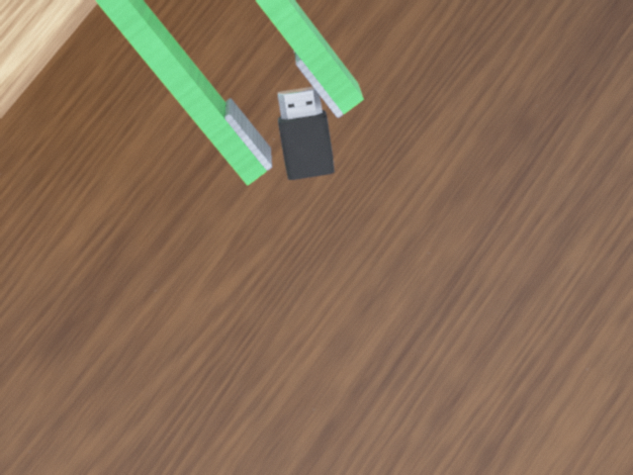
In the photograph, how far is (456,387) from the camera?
1386 millimetres

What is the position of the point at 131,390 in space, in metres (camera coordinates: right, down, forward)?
(-0.199, 0.164, 1.363)

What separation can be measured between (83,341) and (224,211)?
209mm

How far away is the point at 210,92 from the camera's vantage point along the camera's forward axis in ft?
1.40

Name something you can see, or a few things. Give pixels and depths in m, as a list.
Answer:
- plug (305, 135): 0.429 m

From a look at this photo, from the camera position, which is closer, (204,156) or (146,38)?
(146,38)

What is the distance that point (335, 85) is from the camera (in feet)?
1.37

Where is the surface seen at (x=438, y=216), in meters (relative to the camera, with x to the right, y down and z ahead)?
(0.137, -0.024, 1.423)

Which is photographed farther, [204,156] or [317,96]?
[204,156]

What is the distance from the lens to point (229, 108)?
1.402ft

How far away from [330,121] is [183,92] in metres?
1.03

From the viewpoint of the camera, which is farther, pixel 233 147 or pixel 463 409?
pixel 463 409

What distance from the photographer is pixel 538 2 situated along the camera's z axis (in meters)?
1.48

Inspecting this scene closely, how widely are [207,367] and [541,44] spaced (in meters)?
0.54

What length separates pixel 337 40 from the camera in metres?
1.46

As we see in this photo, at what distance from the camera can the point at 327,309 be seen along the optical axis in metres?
1.39

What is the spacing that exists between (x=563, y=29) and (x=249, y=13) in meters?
0.36

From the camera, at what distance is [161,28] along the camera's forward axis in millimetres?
424
